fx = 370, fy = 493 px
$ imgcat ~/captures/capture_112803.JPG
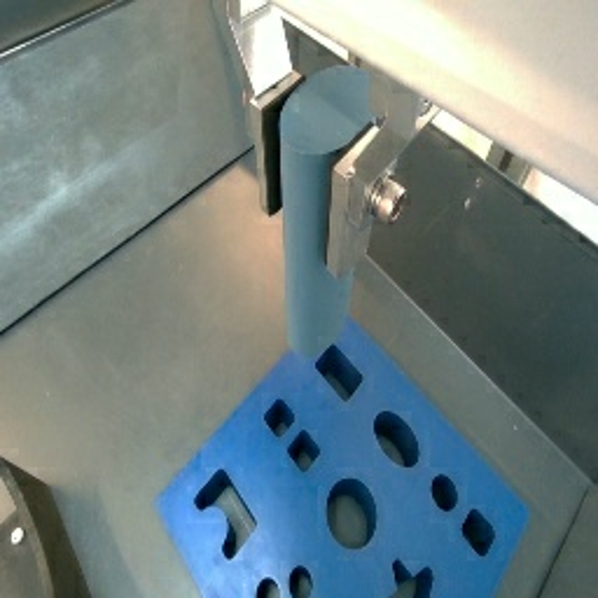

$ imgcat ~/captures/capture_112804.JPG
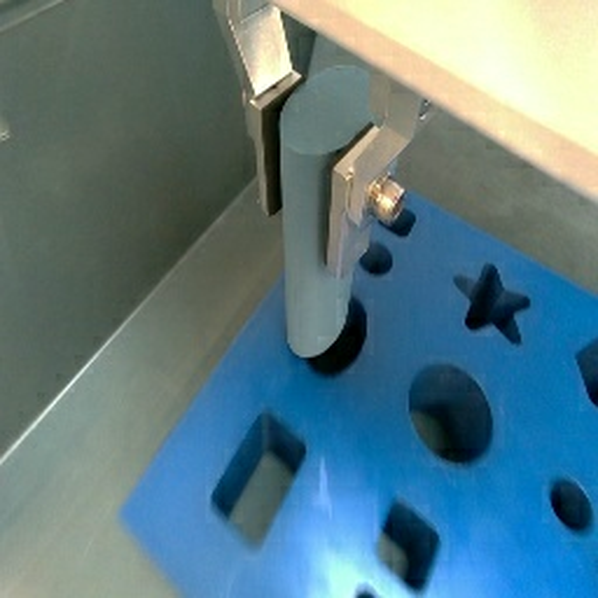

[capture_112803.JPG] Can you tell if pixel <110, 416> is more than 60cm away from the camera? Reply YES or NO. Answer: NO
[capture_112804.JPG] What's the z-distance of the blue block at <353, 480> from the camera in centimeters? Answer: 17cm from the camera.
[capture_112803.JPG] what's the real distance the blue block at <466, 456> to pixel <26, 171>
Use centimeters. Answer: ~54cm
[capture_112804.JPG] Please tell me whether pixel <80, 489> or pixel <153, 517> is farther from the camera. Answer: pixel <80, 489>
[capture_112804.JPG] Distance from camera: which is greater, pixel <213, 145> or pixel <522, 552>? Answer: Pixel <213, 145> is further away.
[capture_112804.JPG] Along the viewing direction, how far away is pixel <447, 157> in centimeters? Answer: Roughly 30cm from the viewpoint.
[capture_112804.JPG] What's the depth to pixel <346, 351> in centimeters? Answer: Around 23cm.
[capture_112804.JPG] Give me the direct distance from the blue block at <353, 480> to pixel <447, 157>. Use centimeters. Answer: Around 22cm.
